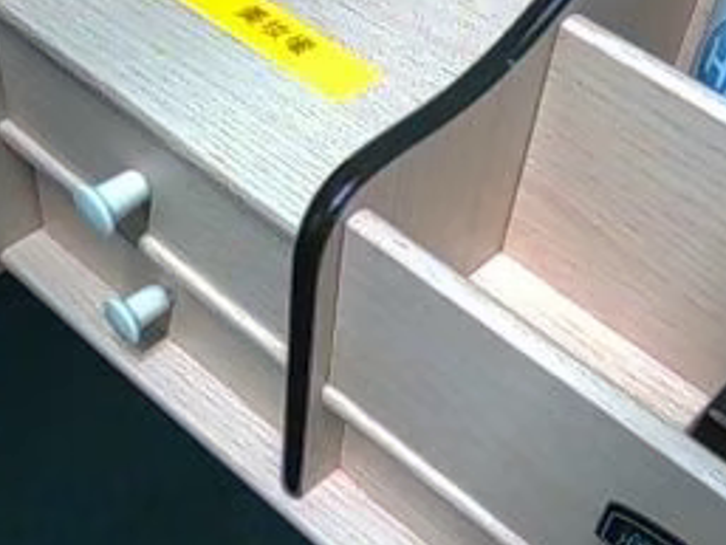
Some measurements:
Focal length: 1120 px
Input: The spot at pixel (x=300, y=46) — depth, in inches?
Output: About 9.4 in
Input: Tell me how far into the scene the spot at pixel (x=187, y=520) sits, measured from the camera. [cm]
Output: About 24.8 cm
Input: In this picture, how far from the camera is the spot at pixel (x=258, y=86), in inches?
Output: About 9.0 in
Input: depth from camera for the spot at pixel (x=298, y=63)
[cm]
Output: About 23.4 cm
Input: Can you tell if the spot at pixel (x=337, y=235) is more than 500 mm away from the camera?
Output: No
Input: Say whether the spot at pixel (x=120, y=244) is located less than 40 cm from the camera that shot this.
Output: Yes
